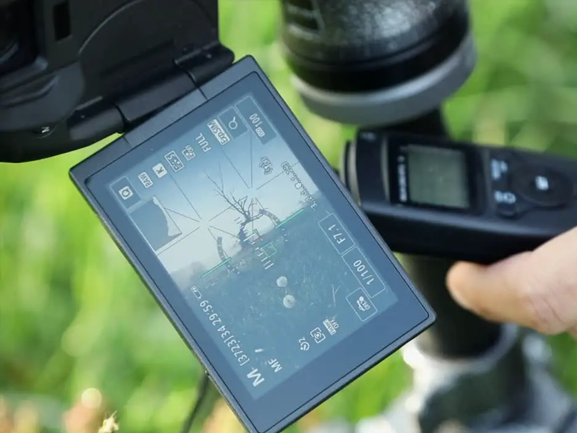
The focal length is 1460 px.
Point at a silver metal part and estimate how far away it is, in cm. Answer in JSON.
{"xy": [394, 95], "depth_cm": 37.2}
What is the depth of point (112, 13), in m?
0.320
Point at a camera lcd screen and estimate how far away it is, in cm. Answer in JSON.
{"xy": [254, 247], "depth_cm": 34.0}
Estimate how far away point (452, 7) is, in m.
0.370
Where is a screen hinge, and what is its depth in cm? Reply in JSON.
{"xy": [151, 94], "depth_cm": 33.7}
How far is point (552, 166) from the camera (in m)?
0.404
